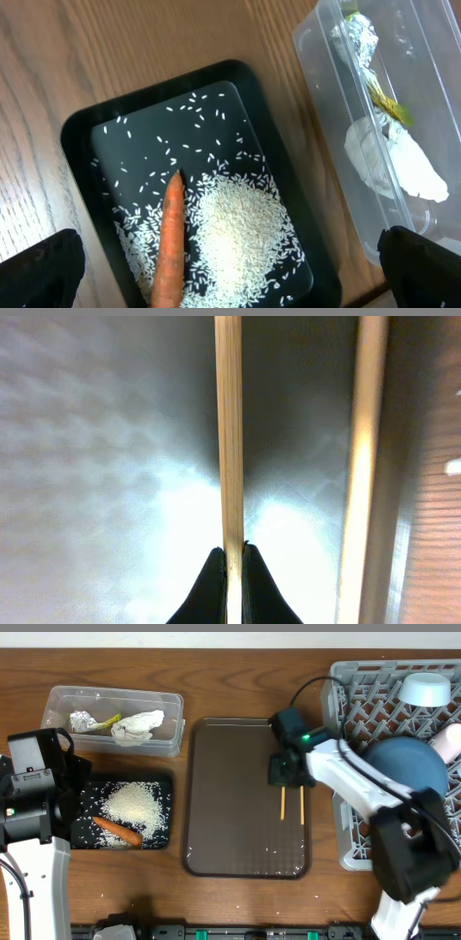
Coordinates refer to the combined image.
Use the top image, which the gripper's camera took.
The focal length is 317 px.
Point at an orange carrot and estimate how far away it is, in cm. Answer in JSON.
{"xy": [168, 240], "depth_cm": 29.1}
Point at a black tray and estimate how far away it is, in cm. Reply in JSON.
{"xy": [76, 147], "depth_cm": 28.7}
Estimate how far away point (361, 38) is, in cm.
36.6
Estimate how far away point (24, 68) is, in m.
0.292
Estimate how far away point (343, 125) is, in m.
0.322
